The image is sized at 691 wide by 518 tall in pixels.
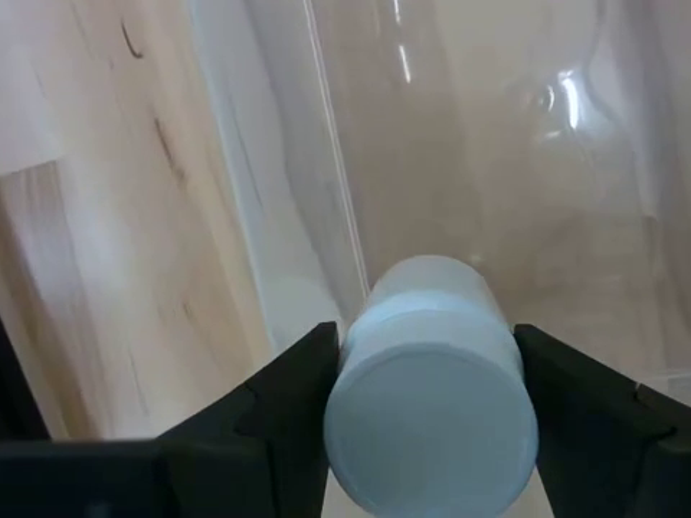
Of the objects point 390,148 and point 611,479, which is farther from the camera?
point 390,148

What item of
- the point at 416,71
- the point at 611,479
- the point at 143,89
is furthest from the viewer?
the point at 143,89

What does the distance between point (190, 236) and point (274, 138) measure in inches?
1.76

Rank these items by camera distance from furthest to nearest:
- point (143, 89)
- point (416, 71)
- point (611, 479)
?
1. point (143, 89)
2. point (416, 71)
3. point (611, 479)

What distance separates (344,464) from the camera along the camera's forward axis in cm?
7.6

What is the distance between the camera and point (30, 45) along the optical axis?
162mm

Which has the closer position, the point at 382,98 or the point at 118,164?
the point at 382,98

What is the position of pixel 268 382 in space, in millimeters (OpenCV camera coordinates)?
(-12, 20, 77)

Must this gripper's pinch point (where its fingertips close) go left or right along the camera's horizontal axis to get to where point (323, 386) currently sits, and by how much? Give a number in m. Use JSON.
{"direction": "left", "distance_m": 0.023}

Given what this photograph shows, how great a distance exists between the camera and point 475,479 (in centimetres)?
7.3

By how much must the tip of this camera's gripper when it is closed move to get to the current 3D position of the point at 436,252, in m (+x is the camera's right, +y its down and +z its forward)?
(0.009, -0.022, 0.034)

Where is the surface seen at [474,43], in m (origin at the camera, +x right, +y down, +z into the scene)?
(0.036, -0.060, 0.128)

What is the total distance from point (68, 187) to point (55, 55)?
0.142 ft

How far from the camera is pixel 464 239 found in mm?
139

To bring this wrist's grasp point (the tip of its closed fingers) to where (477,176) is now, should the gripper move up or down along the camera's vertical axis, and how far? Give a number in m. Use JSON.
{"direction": "up", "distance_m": 0.044}

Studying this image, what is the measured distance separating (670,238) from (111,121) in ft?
0.583

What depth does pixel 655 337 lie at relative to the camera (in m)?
0.131

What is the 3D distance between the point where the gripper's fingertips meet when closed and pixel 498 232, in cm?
4.8

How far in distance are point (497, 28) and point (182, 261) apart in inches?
4.87

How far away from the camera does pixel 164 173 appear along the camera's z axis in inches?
6.29

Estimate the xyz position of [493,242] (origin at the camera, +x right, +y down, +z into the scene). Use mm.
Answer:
(45, -5, 137)

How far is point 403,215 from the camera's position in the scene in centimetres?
14.3

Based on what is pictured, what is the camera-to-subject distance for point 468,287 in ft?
0.351

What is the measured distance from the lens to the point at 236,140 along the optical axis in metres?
0.151

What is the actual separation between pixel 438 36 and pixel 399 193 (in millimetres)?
46

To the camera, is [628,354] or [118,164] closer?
[628,354]

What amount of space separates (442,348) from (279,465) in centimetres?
2.8
